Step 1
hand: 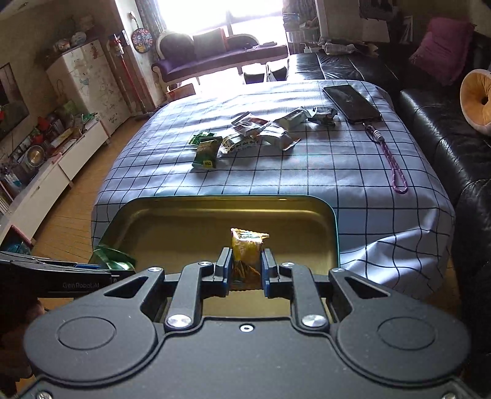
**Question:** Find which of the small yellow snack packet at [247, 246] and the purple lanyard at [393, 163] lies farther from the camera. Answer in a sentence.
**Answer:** Looking at the small yellow snack packet at [247, 246] and the purple lanyard at [393, 163], the one further back is the purple lanyard.

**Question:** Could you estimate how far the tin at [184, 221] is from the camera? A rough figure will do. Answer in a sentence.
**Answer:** The depth of the tin at [184, 221] is 0.31 m.

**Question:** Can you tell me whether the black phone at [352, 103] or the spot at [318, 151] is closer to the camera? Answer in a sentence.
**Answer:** Out of the black phone at [352, 103] and the spot at [318, 151], closest to the camera is the spot at [318, 151].

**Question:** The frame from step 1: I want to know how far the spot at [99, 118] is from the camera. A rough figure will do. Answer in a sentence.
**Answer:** The picture puts the spot at [99, 118] at a depth of 2.04 m.

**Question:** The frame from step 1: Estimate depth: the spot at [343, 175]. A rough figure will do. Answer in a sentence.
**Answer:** In camera coordinates, the spot at [343, 175] has a depth of 0.31 m.

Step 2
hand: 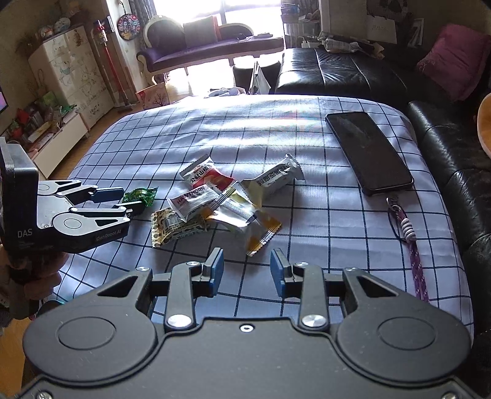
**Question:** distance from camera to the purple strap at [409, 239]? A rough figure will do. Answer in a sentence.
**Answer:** The range from the camera to the purple strap at [409, 239] is 0.19 m.

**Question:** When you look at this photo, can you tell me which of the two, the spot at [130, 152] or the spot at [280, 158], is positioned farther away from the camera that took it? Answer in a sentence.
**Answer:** Of the spot at [130, 152] and the spot at [280, 158], the more remote from the camera is the spot at [130, 152].

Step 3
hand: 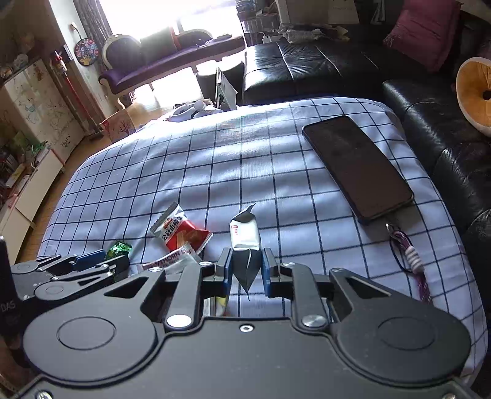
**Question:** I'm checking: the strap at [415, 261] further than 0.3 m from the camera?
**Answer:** no

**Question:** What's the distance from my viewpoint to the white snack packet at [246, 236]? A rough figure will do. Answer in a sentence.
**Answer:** The range from the camera to the white snack packet at [246, 236] is 0.13 m.

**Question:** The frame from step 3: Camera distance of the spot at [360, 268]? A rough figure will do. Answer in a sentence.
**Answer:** The depth of the spot at [360, 268] is 0.19 m.

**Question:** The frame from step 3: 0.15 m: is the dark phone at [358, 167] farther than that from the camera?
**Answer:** yes

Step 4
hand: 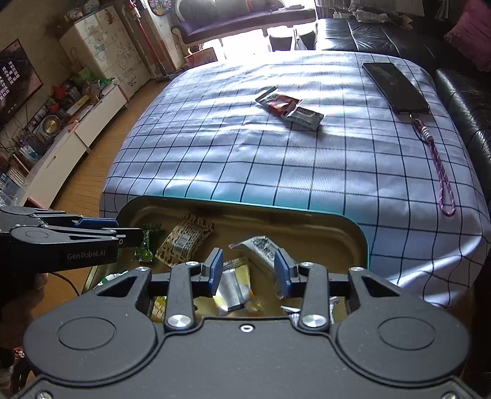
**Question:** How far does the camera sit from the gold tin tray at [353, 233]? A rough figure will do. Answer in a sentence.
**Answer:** The distance from the camera to the gold tin tray at [353, 233] is 0.21 m.

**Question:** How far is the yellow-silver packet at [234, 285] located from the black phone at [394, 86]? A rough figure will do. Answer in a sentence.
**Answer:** The distance separating the yellow-silver packet at [234, 285] and the black phone at [394, 86] is roughly 0.41 m.

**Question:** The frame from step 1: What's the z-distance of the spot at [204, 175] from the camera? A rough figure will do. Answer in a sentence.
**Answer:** Along the camera's viewing axis, the spot at [204, 175] is 0.37 m out.

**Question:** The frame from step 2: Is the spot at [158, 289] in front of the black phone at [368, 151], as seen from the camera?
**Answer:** yes

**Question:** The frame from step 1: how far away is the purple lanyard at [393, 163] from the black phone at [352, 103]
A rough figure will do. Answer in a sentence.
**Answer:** The vector from the black phone at [352, 103] to the purple lanyard at [393, 163] has a length of 0.19 m.

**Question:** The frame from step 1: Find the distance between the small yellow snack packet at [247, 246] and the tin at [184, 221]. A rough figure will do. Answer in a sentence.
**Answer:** The straight-line distance between the small yellow snack packet at [247, 246] and the tin at [184, 221] is 0.20 m.

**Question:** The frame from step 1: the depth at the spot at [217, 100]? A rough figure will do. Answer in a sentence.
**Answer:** From where the picture was taken, the spot at [217, 100] is about 0.56 m away.

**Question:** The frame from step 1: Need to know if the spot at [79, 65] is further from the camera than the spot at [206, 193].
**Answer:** yes

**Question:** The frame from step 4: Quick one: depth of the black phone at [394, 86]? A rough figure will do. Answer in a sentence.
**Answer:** Seen from the camera, the black phone at [394, 86] lies at a depth of 0.31 m.

